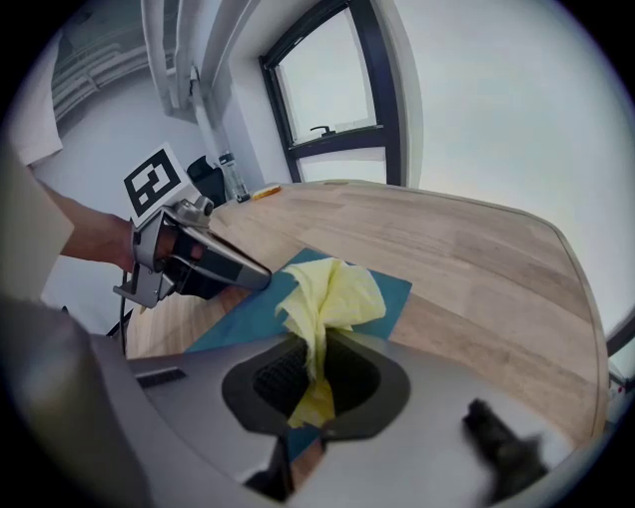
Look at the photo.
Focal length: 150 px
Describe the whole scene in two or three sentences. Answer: A gripper in the foreground holds a crumpled yellow cloth above a blue-green mat on a wooden table. On the left, a person's hand is in a second gripper device that carries a black-and-white square marker. Behind the table are pale walls, a dark-framed window and some white pipes.
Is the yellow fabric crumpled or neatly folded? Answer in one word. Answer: Crumpled
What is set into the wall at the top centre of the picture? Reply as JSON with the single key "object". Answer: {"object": "window"}
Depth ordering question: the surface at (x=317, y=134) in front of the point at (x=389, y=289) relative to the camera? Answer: no
